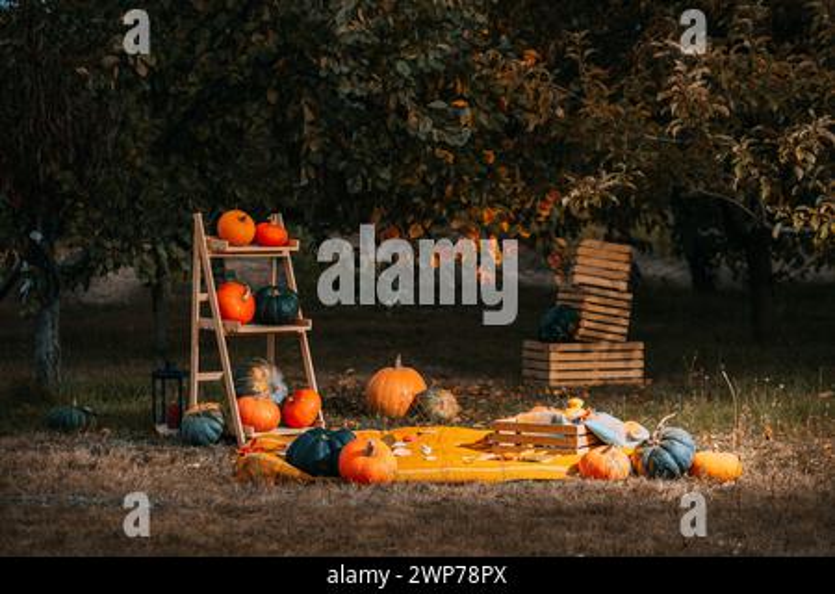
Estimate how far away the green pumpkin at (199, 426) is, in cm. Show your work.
Edges: (180, 424), (225, 424)
True size ≈ 29.7 cm
Size in the image = 225 − 180 = 45 px
Focal length ≈ 1640 px
Distance from the camera = focal length × true size / size in the image = 1640 × 29.7 / 45 = 1082.4 cm
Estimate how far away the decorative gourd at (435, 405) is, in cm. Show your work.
Edges: (415, 405), (459, 405)
True size ≈ 32.8 cm
Size in the image = 459 − 415 = 44 px
Distance from the camera = focal length × true size / size in the image = 1640 × 32.8 / 44 = 1222.5 cm
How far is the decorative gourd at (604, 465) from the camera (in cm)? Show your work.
Edges: (576, 464), (632, 467)
True size ≈ 31.4 cm
Size in the image = √((632 − 576)² + (467 − 464)²) = 56 px
Distance from the camera = focal length × true size / size in the image = 1640 × 31.4 / 56 = 919.6 cm
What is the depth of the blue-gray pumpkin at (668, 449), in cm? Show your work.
Edges: (640, 452), (696, 452)
True size ≈ 31.6 cm
Size in the image = 696 − 640 = 56 px
Distance from the camera = focal length × true size / size in the image = 1640 × 31.6 / 56 = 925.4 cm
